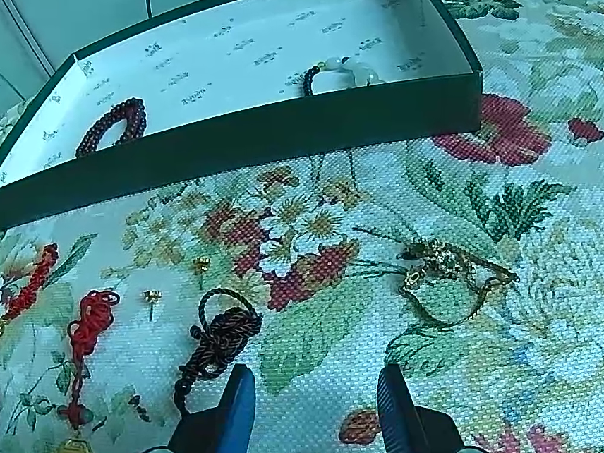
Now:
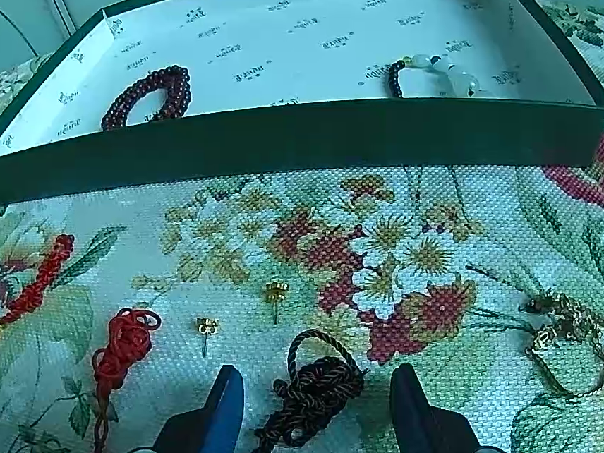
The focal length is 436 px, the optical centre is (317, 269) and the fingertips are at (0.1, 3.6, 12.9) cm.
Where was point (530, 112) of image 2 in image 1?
[410, 90]
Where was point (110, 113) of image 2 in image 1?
[83, 145]
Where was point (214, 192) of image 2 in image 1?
[162, 197]
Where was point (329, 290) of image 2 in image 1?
[242, 259]
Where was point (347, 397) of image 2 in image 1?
[247, 335]
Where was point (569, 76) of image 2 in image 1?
[456, 52]
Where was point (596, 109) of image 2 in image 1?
[465, 78]
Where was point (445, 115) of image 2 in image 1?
[340, 105]
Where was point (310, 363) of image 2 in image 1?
[220, 313]
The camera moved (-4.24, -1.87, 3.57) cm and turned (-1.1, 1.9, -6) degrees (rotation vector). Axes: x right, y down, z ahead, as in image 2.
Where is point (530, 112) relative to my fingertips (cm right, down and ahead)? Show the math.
Same point in image 1: (410, 90)
Lens distortion: too large to triangulate
Depth by eye ≈ 14.7 cm
Right of the camera ≈ 8.3 cm
Down from the camera ≈ -6.1 cm
Offset = (right, down, depth) − fingertips = (8.3, -6.1, 14.7) − (0.1, 3.6, 12.9) = (8.2, -9.7, 1.8) cm
Would closing now pinch that exact spot? no
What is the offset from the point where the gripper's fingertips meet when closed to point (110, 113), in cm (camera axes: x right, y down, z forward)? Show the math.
Same point in image 1: (83, 145)
Lens distortion: too large to triangulate
Depth by eye ≈ 22.5 cm
Right of the camera ≈ -12.2 cm
Down from the camera ≈ -9.2 cm
Offset = (right, down, depth) − fingertips = (-12.2, -9.2, 22.5) − (0.1, 3.6, 12.9) = (-12.3, -12.8, 9.6) cm
Would closing now pinch that exact spot? no
